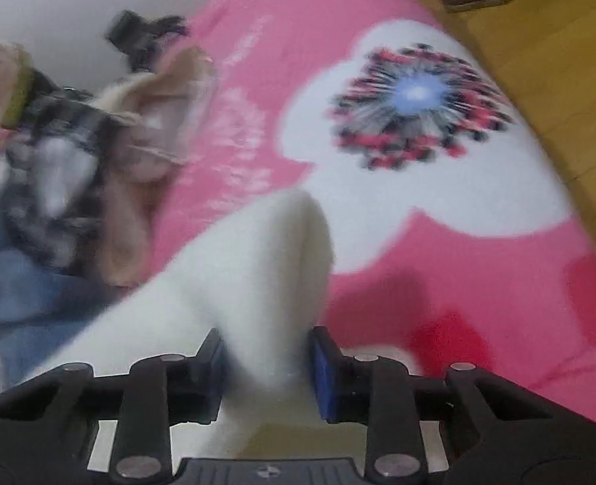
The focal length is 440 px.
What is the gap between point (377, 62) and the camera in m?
0.326

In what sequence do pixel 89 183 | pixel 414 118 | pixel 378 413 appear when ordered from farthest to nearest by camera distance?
pixel 89 183 → pixel 414 118 → pixel 378 413

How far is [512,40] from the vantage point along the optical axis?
927 millimetres

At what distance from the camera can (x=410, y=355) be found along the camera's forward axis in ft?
0.652

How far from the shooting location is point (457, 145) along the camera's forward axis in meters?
0.241

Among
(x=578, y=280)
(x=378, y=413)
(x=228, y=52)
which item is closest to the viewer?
(x=378, y=413)

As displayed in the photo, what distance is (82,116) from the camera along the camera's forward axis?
445 millimetres

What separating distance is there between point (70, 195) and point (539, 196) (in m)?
0.427

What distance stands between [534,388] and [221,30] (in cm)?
69.3

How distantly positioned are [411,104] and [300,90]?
0.469ft

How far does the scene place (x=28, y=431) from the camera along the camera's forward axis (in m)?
0.060

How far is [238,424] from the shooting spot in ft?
0.410

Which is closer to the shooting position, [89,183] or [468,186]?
[468,186]

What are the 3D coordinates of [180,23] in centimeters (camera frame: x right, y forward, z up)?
(-25.8, 88.1, 49.0)

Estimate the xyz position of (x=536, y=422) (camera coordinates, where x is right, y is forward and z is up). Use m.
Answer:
(0.043, 0.066, -0.032)

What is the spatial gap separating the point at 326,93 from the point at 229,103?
0.568 feet

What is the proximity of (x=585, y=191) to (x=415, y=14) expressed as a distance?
51.4 centimetres

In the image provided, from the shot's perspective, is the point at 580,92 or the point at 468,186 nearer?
the point at 468,186

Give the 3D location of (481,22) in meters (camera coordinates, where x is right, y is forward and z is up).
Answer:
(0.506, 1.024, 0.590)

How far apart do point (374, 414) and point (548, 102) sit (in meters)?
0.934

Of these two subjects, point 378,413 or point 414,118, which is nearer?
point 378,413

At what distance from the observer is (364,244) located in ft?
0.811

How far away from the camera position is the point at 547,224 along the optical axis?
0.195 meters
